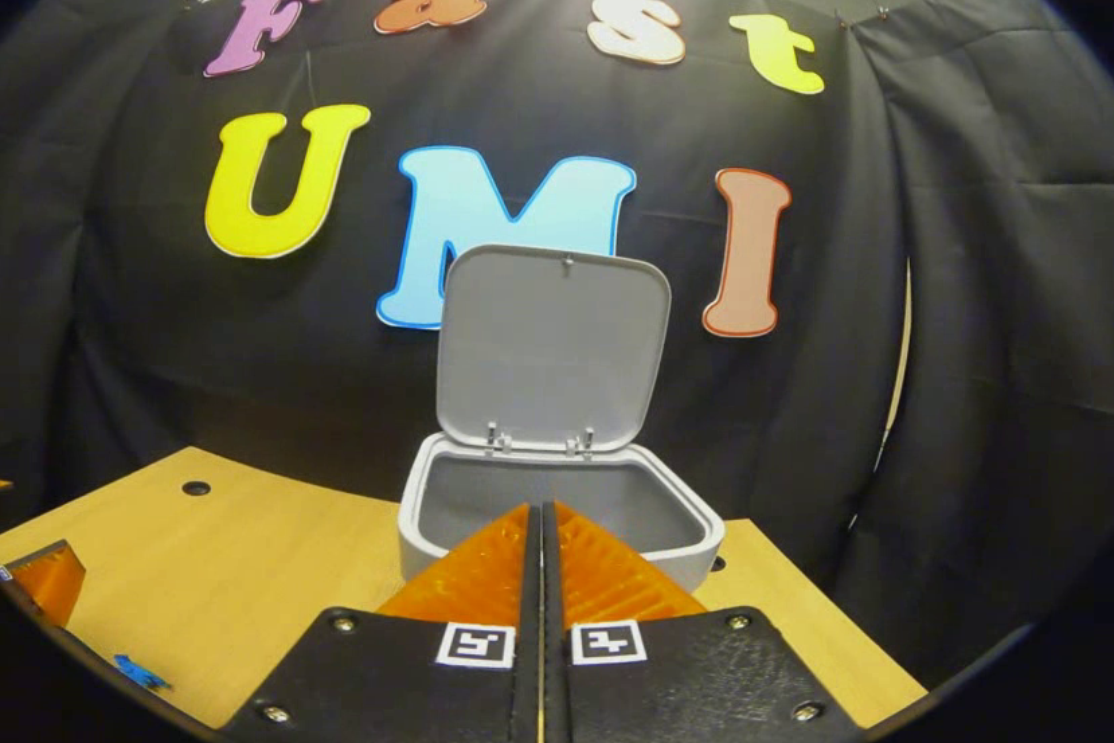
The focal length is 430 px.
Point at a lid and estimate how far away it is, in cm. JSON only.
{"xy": [555, 313], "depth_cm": 33.6}
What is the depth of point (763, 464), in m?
0.665
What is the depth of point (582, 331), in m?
0.342
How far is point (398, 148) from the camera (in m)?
0.560
